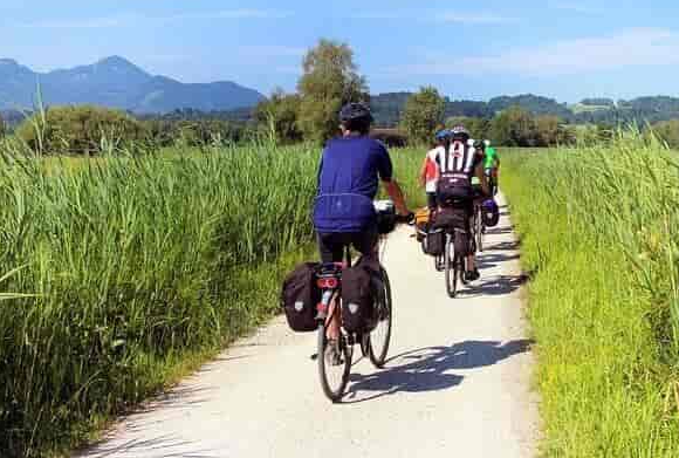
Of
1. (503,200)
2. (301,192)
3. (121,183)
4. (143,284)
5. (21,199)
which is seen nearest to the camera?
(21,199)

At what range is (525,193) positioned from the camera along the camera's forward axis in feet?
75.2

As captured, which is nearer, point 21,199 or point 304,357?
point 21,199

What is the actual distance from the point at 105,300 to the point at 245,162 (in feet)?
17.6

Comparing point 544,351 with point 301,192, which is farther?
point 301,192

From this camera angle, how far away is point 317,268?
18.8 feet

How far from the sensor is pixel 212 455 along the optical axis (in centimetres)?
466

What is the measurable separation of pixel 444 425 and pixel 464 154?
5.09m

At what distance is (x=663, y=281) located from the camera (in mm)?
5374

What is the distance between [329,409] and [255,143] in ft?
25.6

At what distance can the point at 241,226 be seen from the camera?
32.7 ft

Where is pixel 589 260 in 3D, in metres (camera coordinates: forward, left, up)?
(8.20, -2.60, -0.33)

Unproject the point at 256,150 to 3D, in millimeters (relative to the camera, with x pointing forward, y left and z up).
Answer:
(12300, 1294, 1229)

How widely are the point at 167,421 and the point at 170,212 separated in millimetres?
3079

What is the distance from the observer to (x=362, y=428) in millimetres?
5117

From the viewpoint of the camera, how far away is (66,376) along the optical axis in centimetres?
541

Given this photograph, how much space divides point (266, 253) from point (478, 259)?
4.01m

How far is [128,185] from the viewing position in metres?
7.78

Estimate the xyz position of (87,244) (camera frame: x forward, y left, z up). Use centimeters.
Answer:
(614, 197, -12)

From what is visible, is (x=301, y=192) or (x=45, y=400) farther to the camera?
(x=301, y=192)

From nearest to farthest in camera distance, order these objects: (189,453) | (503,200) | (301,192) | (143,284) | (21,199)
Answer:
(189,453) → (21,199) → (143,284) → (301,192) → (503,200)

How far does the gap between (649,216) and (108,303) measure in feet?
13.9

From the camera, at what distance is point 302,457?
4606mm
